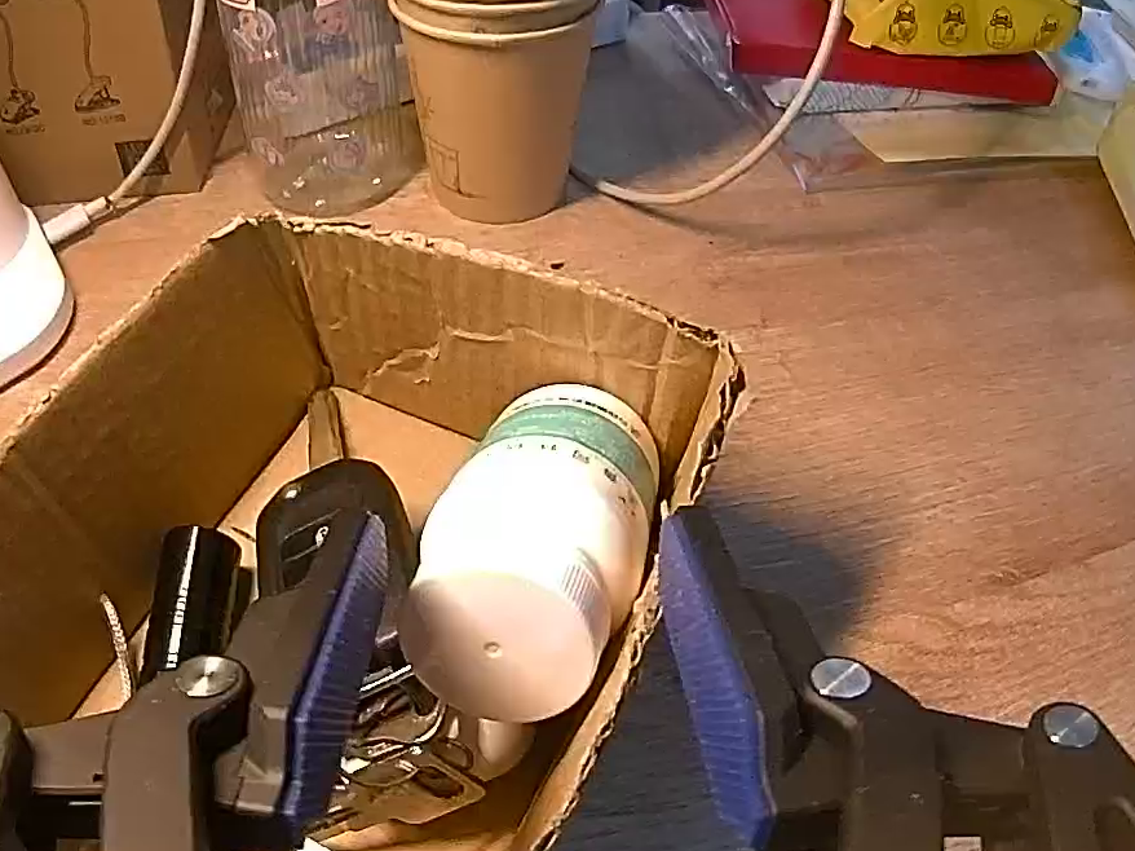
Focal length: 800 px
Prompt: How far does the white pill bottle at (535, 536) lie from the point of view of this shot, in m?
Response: Roughly 0.125m.

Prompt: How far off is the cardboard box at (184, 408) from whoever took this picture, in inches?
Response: Looks like 7.3in.

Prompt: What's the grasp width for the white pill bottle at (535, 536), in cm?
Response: That'd be about 3.8cm.

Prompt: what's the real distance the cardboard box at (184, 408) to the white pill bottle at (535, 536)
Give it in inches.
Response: Around 4.2in.

